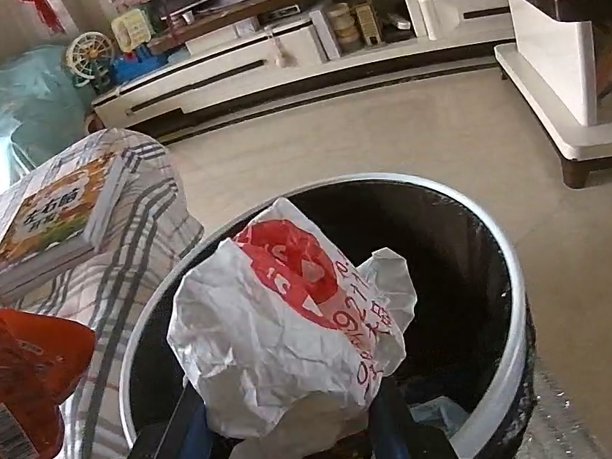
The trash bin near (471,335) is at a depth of 23 centimetres.
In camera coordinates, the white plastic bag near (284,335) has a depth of 10 centimetres.
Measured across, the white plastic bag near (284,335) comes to 6 centimetres.
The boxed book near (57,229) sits 40 centimetres from the camera.
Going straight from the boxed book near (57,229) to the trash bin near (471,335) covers 37 centimetres.
